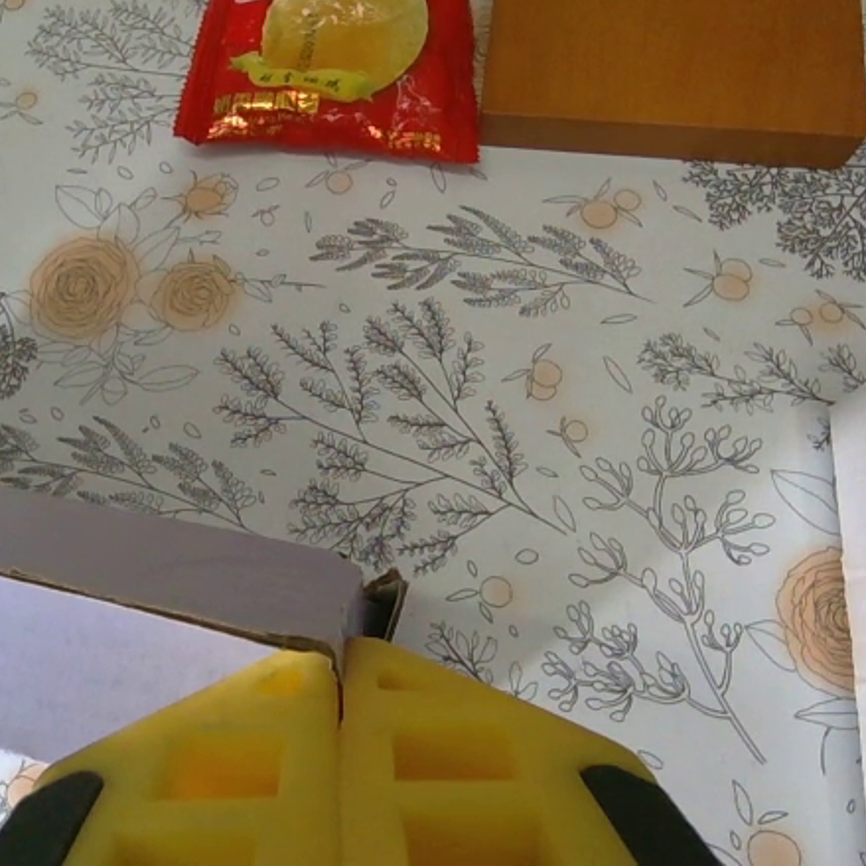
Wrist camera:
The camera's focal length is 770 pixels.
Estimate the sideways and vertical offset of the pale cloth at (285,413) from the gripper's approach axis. Left 1.4 cm, down 4.0 cm
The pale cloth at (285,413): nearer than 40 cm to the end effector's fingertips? Yes
